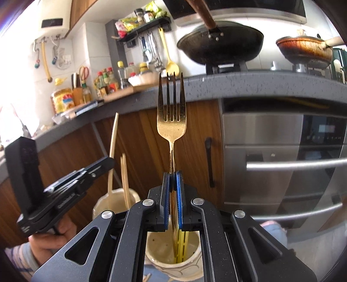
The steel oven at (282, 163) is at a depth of 21.9 cm.
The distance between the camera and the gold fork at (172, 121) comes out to 13.5 cm.
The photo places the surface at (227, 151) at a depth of 30.4 cm.
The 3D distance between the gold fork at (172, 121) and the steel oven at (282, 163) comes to 26.1 cm.
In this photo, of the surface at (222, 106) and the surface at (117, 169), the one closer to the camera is the surface at (222, 106).
